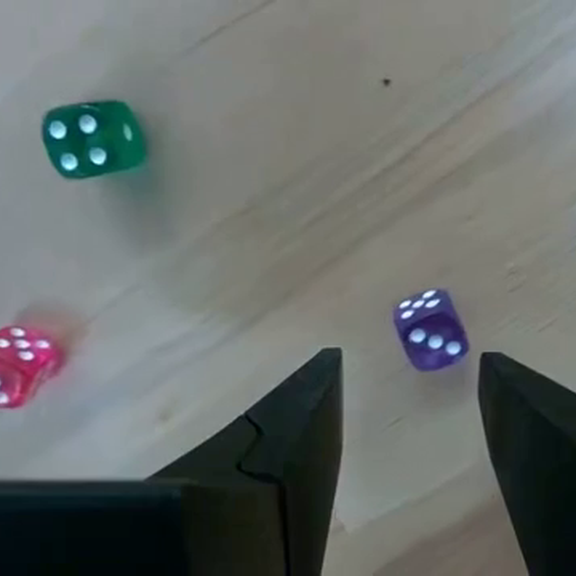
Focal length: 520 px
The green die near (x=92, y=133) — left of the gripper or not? yep
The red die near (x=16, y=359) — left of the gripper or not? yep
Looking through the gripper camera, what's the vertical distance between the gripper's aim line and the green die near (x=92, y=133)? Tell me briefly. Go 5.0cm up.
